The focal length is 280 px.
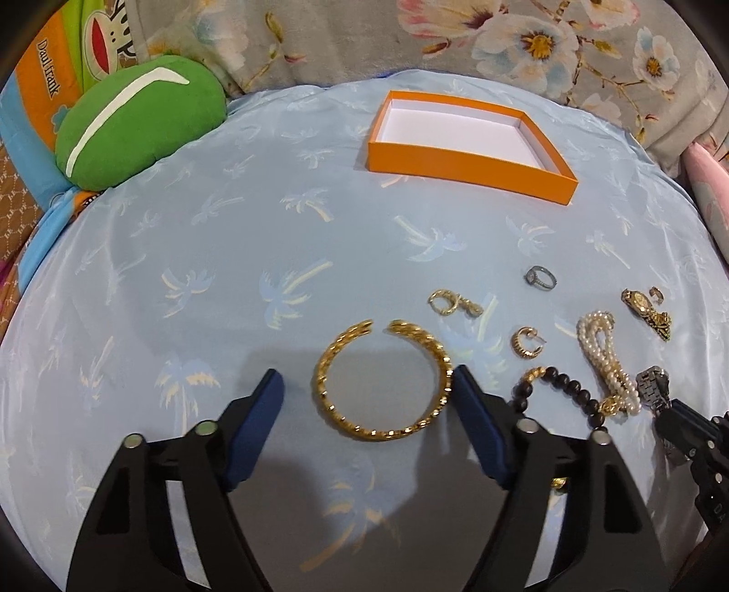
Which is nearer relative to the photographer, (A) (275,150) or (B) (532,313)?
(B) (532,313)

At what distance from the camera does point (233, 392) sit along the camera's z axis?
0.387ft

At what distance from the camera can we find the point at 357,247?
0.18 m

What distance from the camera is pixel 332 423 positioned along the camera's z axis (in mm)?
111

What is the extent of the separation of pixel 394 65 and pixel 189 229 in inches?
18.20

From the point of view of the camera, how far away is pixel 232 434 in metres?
0.07

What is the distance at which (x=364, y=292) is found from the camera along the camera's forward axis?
154 millimetres

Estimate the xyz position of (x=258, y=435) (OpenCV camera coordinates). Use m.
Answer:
(-0.036, 0.048, 0.083)

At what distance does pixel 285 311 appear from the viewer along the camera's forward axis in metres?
0.15

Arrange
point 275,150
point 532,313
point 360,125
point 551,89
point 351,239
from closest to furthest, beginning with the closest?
point 532,313 < point 351,239 < point 275,150 < point 360,125 < point 551,89

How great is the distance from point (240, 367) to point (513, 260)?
177mm

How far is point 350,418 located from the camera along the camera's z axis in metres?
0.11

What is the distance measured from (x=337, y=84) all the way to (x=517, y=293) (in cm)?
46.9

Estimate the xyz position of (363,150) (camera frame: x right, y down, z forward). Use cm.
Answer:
(-0.1, -15.5, 27.1)

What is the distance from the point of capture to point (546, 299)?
14.8cm

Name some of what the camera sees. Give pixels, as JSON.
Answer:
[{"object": "gold bangle", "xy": [383, 380]}]

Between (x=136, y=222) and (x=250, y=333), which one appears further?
(x=136, y=222)

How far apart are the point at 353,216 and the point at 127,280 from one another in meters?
0.19
